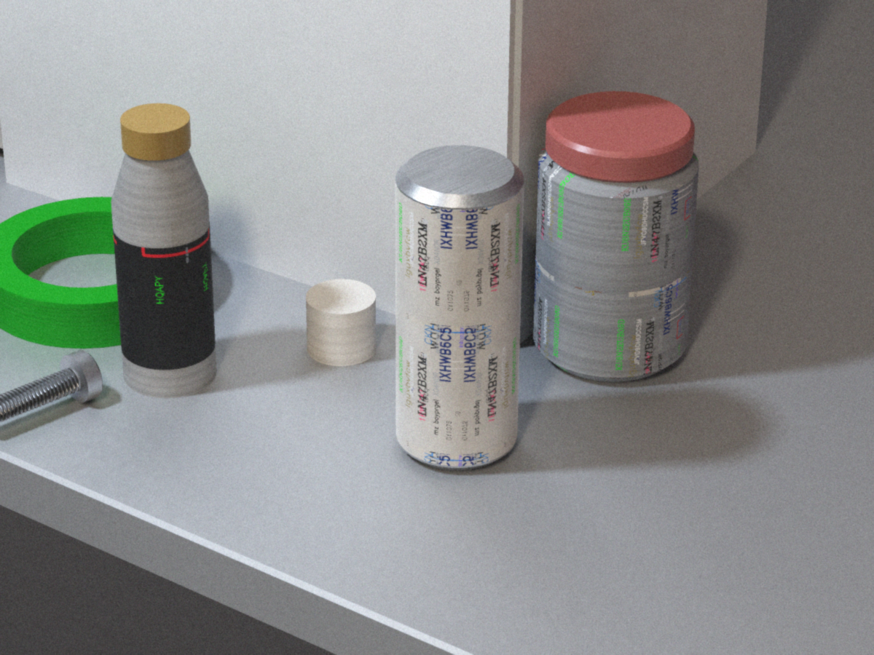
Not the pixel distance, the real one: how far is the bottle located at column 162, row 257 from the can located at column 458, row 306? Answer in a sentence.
In the real scene, the bottle located at column 162, row 257 and the can located at column 458, row 306 are separated by 5.6 inches, point to point.
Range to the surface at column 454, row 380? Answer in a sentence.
From the viewpoint of this photo, the surface at column 454, row 380 is 40.4 inches away.
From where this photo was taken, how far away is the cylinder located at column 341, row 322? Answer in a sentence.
Along the camera's viewing axis, the cylinder located at column 341, row 322 is 44.0 inches out.
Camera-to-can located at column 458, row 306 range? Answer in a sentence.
The picture puts the can located at column 458, row 306 at a depth of 39.7 inches.
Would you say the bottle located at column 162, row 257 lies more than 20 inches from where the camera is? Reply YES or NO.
YES
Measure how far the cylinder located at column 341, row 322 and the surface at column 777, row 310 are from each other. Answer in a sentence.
In the real scene, the cylinder located at column 341, row 322 and the surface at column 777, row 310 are separated by 8.5 inches, point to point.
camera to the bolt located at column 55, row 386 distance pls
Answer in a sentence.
By my estimate, the bolt located at column 55, row 386 is 42.8 inches from the camera.
